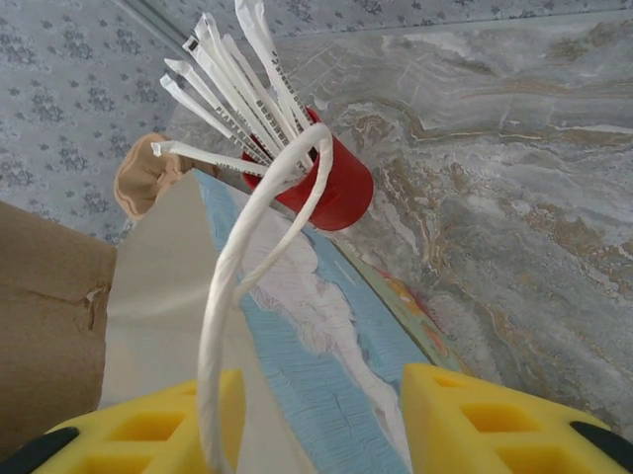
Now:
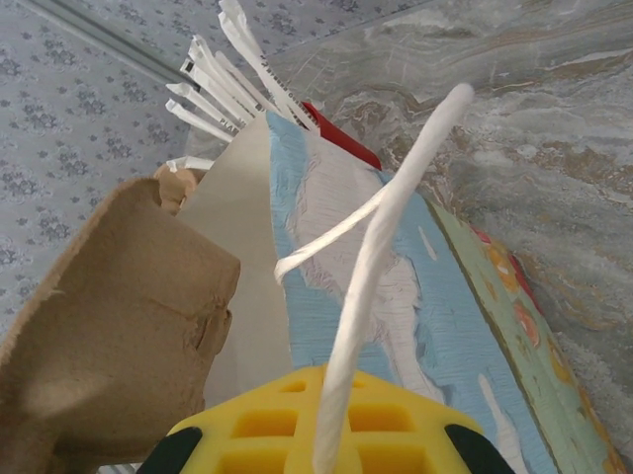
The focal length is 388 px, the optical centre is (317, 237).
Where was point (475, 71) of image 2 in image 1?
[486, 111]
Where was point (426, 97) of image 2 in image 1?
[433, 125]
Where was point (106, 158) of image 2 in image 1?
[85, 108]
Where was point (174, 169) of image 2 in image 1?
[158, 153]
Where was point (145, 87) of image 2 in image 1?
[141, 39]
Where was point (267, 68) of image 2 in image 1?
[276, 66]
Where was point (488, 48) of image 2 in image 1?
[503, 91]
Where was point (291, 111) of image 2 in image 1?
[293, 113]
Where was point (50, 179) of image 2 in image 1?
[19, 120]
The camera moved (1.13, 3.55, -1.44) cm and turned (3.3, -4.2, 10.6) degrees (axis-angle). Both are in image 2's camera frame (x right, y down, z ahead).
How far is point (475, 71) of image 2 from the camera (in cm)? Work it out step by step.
Same point in image 1: (486, 111)
Lens distortion: small
With the camera's turn undone = (486, 111) rotated by (-3.3, 4.2, -10.6) degrees = (492, 100)
Parallax in y = 100 - 71 = 29 px
Pixels from centre = 100 - 237 = -137 px
Depth = (focal length * move down - pixels from centre * move ahead) / parallax = (388 * 3.55 - (-137) * (-1.44)) / 29 = (1377.4 - 197.28) / 29 = 1180.12 / 29 = 40.7 cm
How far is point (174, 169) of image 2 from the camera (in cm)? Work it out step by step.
Same point in image 1: (158, 153)
Lens distortion: small
With the camera's turn undone = (158, 153) rotated by (-3.3, 4.2, -10.6) degrees = (181, 205)
Parallax in y = 205 - 169 = 36 px
Pixels from centre = 205 - 237 = -32 px
Depth = (focal length * move down - pixels from centre * move ahead) / parallax = (388 * 3.55 - (-32) * (-1.44)) / 36 = (1377.4 - 46.08) / 36 = 1331.32 / 36 = 37.0 cm
